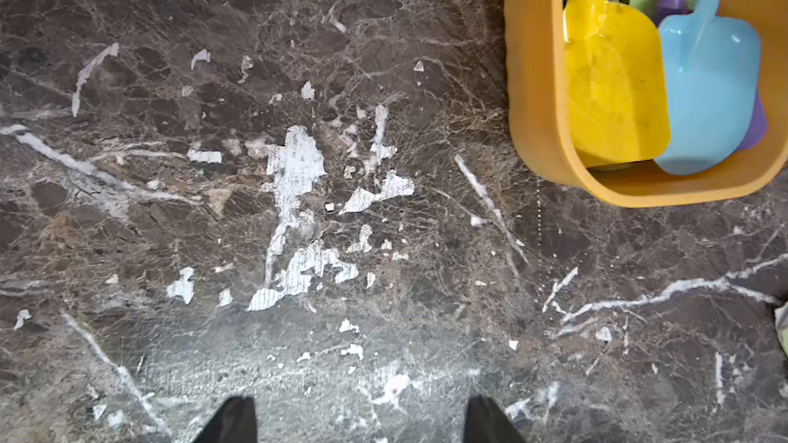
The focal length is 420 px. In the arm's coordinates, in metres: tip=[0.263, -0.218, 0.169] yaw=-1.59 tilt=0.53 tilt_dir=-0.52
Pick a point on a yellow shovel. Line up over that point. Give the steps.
Yellow shovel: at (610, 36)
Spot straight below the gripper: (287, 270)
Gap right in the image ≈ 0.181 m
Gap up in the image ≈ 0.128 m
Image right, in the arm's axes = (cos(yaw), sin(yaw)) = (cos(-1.59), sin(-1.59)) = (-0.019, -1.000)
Image up, in the arm's axes = (-sin(yaw), cos(yaw)) = (1.000, -0.019)
Move = gap right × image right + gap up × image up = 0.181 × (-0.019, -1.000) + 0.128 × (1.000, -0.019) = (0.125, -0.183) m
Target = tip + move = (0.263, -0.218) + (0.125, -0.183) = (0.388, -0.401) m
Length of the move = √(0.125² + (-0.183)²) = 0.222 m
Lined up before the move (within 0.02 m)? 0.222 ≥ 0.02, so no
